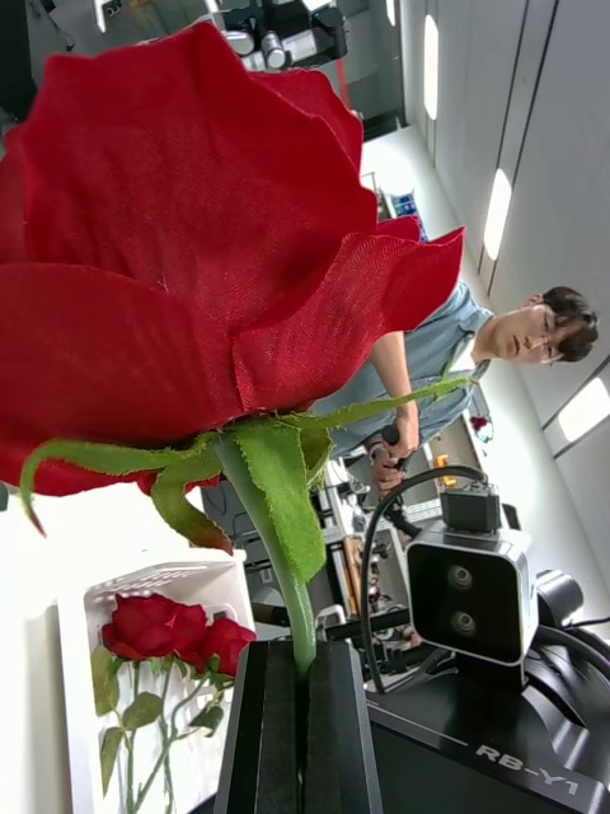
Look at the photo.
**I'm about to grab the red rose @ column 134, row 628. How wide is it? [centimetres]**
That'd be about 6.4 centimetres.

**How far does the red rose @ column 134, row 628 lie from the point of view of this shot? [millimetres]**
It's roughly 524 millimetres from the lens.

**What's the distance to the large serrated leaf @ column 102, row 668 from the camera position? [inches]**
Looks like 19.7 inches.

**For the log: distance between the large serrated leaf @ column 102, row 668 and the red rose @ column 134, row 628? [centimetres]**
Looks like 4.5 centimetres.

